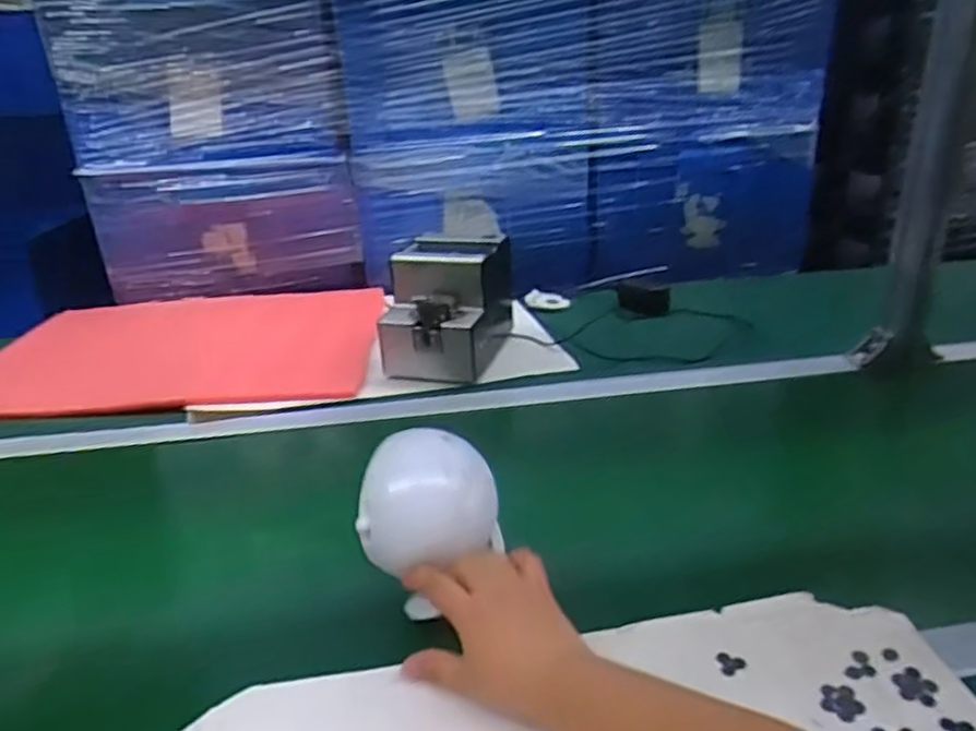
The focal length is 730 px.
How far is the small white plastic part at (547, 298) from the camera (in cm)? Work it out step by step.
Endpoints: (524, 296), (569, 307)
Real size ≈ 7.4 cm
Size in pixels = √((569 - 524)² + (307 - 296)²) = 46 px
Depth = focal length × real size / size in pixels = 730 × 7.4 / 46 = 117.4 cm
